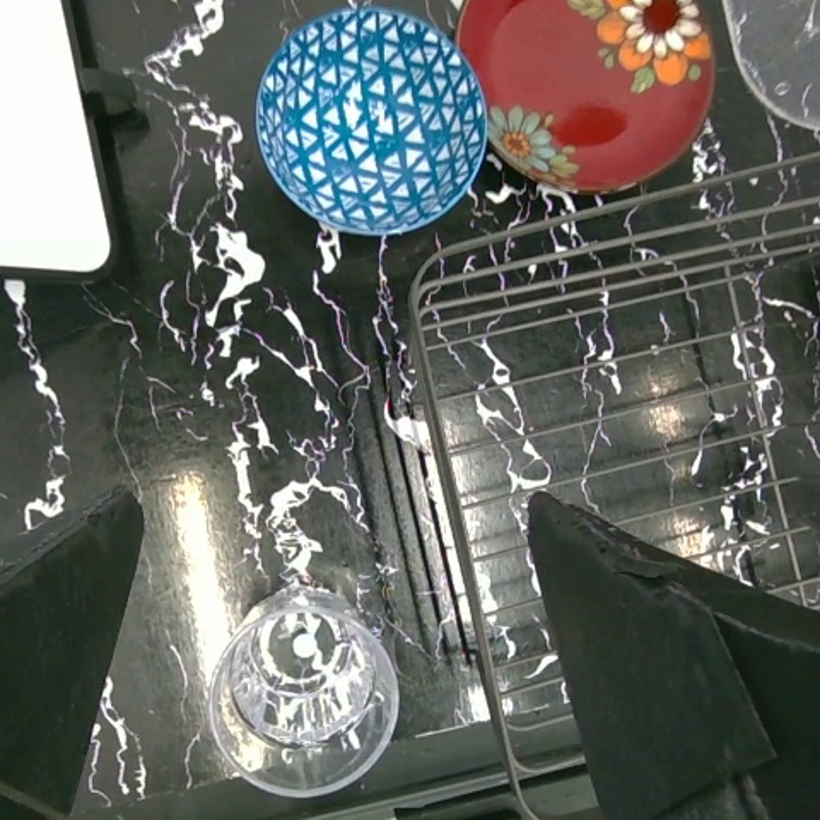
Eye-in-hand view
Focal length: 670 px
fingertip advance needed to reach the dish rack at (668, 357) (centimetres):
20.8
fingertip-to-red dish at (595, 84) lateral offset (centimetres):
15.0 to the right
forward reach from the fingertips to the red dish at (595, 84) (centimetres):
33.0
